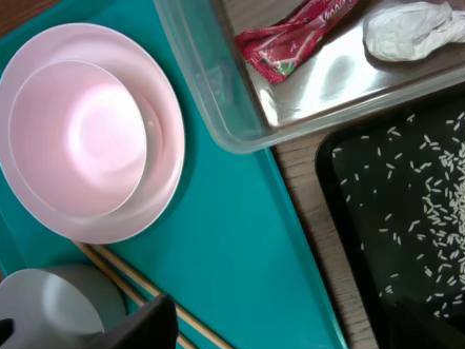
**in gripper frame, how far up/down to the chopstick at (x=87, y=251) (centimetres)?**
down: 11.9 cm

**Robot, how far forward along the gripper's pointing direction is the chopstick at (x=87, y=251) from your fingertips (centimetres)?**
19.8 cm

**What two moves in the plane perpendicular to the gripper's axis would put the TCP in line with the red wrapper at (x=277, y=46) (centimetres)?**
left: 0.5 cm / up: 6.1 cm

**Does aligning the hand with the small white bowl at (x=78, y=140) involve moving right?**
no

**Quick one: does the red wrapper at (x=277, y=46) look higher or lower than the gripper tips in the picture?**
higher

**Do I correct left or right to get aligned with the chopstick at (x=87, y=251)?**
left

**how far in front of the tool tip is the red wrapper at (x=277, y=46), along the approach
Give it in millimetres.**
206 mm

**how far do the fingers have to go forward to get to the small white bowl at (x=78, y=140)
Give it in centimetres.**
22.5 cm

